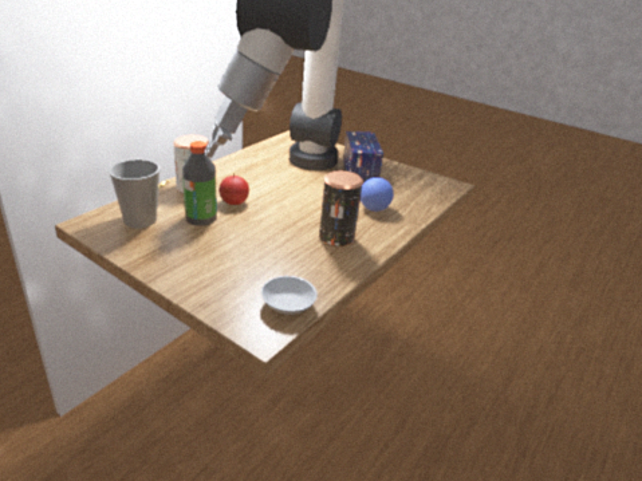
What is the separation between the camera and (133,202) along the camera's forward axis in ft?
2.84

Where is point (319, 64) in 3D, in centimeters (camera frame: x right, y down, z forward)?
(-0.4, -37.7, 107.8)

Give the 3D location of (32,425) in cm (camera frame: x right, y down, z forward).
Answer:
(-79.3, 51.3, 129.8)

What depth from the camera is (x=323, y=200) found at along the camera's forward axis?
0.88 m

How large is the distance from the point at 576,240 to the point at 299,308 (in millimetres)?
2102

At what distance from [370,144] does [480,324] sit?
98.8 centimetres

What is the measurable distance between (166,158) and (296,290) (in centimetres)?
72.5

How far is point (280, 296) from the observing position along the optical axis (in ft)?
2.52

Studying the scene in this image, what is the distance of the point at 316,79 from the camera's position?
3.589ft

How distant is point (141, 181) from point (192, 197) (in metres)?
0.10

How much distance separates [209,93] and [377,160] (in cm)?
54.8

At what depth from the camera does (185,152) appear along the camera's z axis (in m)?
0.98

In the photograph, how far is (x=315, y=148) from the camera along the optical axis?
3.862 ft

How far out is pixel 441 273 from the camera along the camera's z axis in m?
2.12

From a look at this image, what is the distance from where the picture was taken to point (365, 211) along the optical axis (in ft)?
3.40

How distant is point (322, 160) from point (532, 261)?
1.43 meters

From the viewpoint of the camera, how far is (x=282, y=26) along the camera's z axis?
60.9 centimetres

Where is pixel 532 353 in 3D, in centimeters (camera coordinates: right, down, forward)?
(69.1, 37.1, 177.7)
